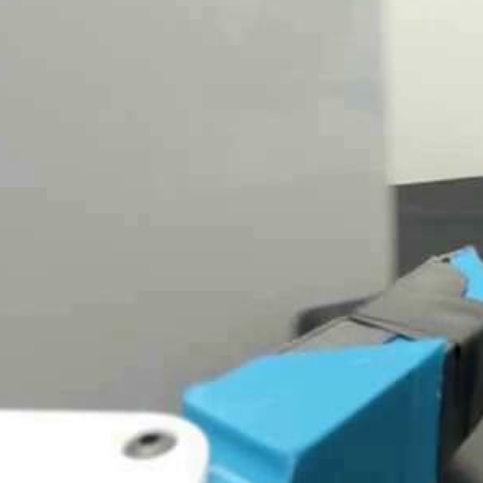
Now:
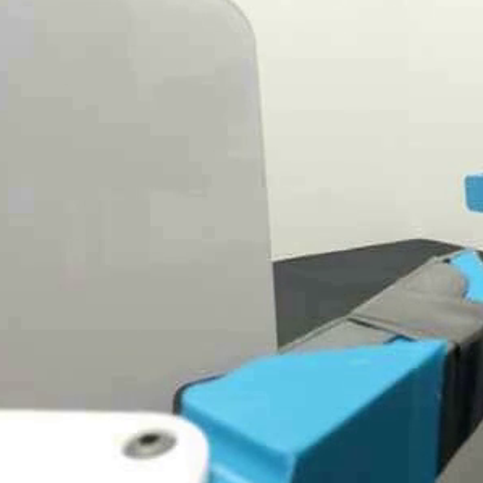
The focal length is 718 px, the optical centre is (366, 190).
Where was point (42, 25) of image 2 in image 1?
out of view
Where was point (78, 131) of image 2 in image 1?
[193, 39]
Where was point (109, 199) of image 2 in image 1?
[222, 114]
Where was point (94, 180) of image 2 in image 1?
[208, 93]
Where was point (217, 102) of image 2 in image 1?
[334, 14]
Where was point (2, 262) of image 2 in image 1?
[116, 175]
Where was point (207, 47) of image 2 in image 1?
out of view
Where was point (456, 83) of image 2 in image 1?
out of view
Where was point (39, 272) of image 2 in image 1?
[153, 188]
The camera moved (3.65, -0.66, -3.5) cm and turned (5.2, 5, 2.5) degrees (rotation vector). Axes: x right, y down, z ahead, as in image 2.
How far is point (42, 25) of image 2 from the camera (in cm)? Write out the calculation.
Same point in image 1: out of view, so can't triangulate
Depth by eye ≈ 39.2 cm
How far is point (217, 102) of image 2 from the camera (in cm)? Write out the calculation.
Same point in image 1: (334, 14)
Lens distortion: small
Corrected for the turn = (334, 14) rotated by (-5.2, -5, -2.5) degrees = (266, 84)
Shift in x = 266 - 217 = 49 px
Pixels from centre = 266 - 366 = -100 px
Depth = (focal length × move right - pixels from centre × move ahead) / shift = (718 × 3.65 - (-100) × (-3.5)) / 49 = (2620.7 - 350) / 49 = 2270.7 / 49 = 46.3 cm
